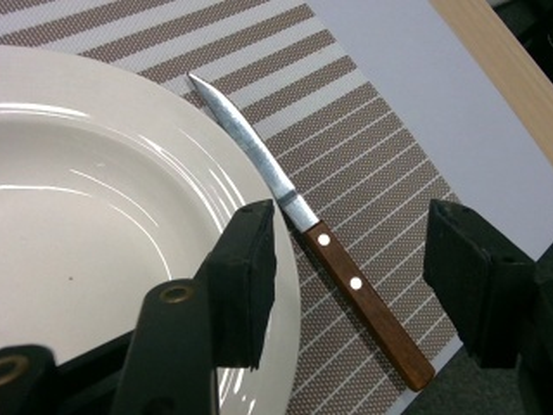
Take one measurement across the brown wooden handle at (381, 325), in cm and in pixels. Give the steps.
True size ≈ 9.6 cm
Endpoints: (310, 228), (425, 384)
Apparent size = √((425 − 310)² + (384 − 228)²) = 194 px
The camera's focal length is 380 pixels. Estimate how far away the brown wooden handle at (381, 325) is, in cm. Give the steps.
Distance from the camera = focal length × true size ÷ apparent size = 380 × 9.6 ÷ 194 = 18.8 cm
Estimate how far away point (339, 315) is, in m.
0.20
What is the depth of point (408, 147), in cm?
23.8
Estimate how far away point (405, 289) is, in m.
0.21
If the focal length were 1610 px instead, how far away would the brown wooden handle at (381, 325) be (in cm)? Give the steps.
Distance from the camera = focal length × true size ÷ apparent size = 1610 × 9.6 ÷ 194 = 79.7 cm
